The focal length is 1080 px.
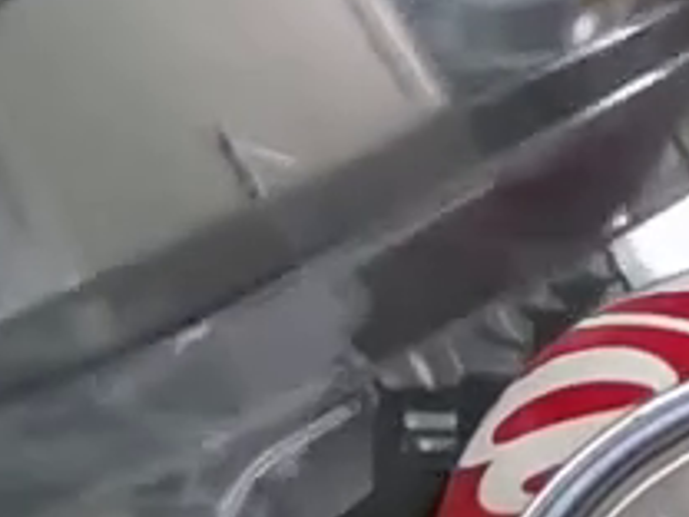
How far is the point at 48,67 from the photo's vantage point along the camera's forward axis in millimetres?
238

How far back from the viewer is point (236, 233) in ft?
0.74

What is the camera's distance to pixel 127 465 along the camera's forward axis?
0.782 feet

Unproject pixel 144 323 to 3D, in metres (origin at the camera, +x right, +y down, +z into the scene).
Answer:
(-0.037, 0.013, 0.230)

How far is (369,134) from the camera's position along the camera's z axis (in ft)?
0.73

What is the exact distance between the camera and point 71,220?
23.4 centimetres

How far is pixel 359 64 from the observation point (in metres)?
0.22

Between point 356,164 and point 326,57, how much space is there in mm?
22

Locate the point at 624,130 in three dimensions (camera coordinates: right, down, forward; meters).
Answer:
(0.055, -0.026, 0.209)

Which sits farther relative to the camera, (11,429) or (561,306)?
(11,429)

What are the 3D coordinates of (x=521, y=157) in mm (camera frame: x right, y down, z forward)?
(35, -20, 214)

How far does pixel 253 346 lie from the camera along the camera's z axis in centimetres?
22.4

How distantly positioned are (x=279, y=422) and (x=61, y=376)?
0.154 feet

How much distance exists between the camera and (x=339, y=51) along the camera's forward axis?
0.23 metres

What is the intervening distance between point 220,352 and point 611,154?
87 mm

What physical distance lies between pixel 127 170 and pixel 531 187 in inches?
3.14

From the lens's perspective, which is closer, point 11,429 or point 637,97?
point 637,97

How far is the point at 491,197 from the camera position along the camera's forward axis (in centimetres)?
21.5

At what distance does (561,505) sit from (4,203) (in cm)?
18.9

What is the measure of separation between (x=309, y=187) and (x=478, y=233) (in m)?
0.04
